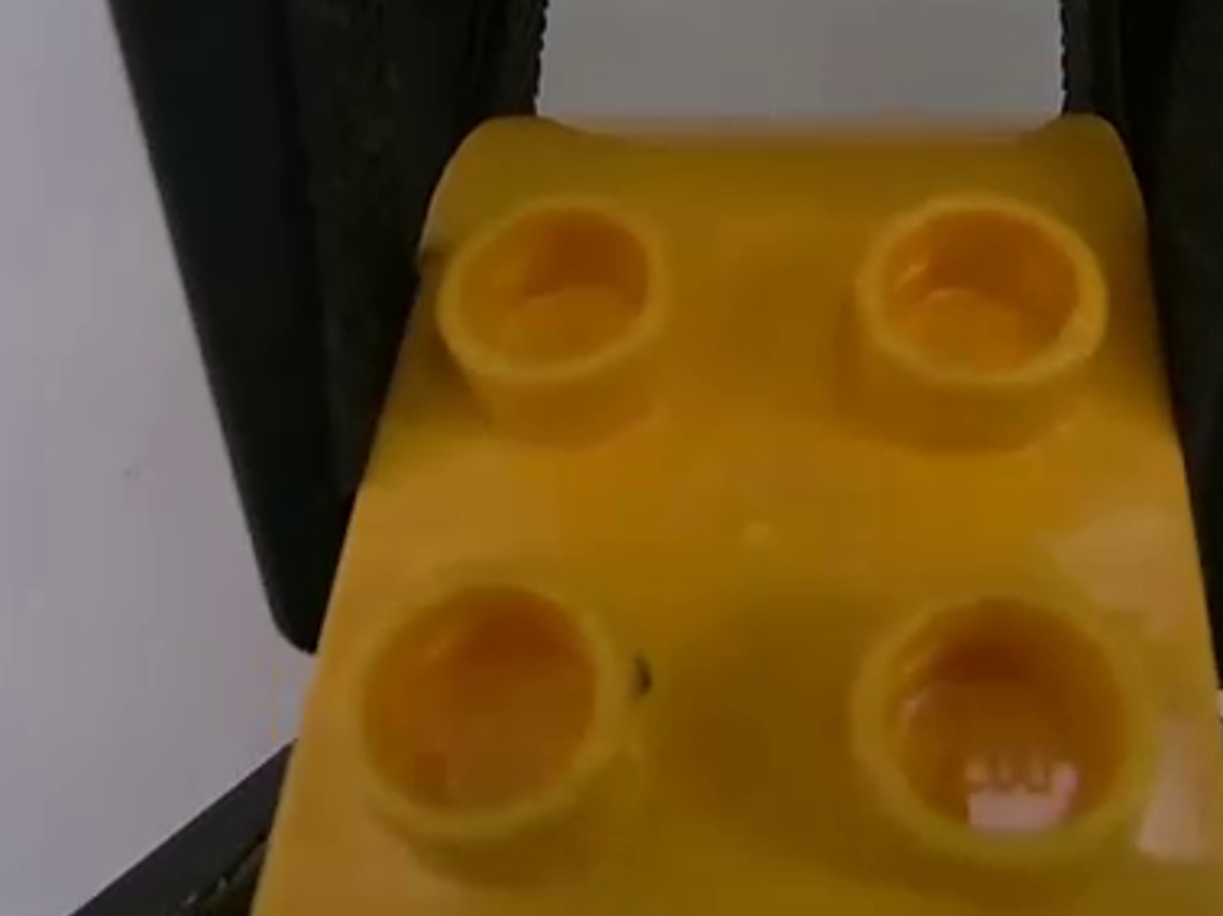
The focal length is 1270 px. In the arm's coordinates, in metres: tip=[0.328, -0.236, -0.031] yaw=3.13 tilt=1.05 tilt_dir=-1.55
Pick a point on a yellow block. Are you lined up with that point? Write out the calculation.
Yellow block: pixel (768, 525)
Going straight down, the gripper lands at: (752, 797)
Offset right in the picture ≈ 0.003 m
Offset up in the picture ≈ -0.003 m
Picture right, in the arm's axes = (cos(yaw), sin(yaw)) = (cos(3.13), sin(3.13)) = (-1.000, 0.012)
Picture up, in the arm's axes = (-sin(yaw), cos(yaw)) = (-0.012, -1.000)
Move = offset right · picture right + offset up · picture up = 0.003 · (-1.000, 0.012) + (-0.003) · (-0.012, -1.000) = (-0.003, 0.003) m
Goal = tip + move = (0.328, -0.236) + (-0.003, 0.003) = (0.325, -0.233) m
Length of the move = √((-0.003)² + 0.003²) = 0.004 m
Lined up (within 0.02 m)? 0.004 < 0.02, so yes
